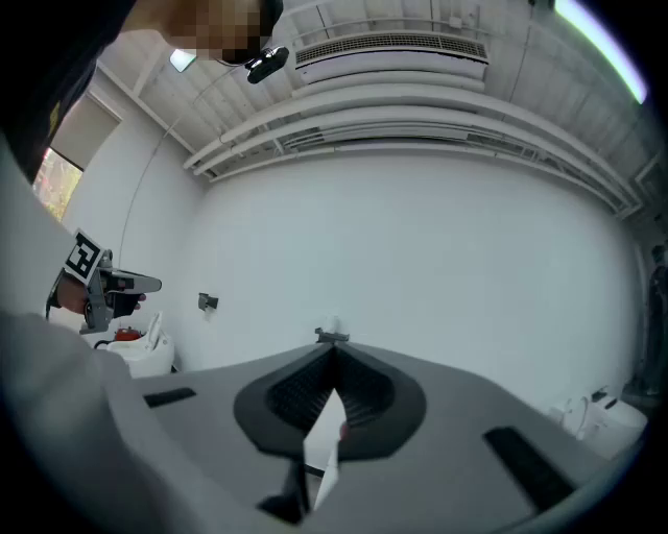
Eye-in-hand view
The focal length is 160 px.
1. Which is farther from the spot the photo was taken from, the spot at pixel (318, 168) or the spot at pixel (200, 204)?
spot at pixel (200, 204)
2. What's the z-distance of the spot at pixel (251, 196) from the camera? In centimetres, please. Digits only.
132.7
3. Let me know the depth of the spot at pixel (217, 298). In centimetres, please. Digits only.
109.1
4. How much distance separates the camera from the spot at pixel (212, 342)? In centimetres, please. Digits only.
99.1
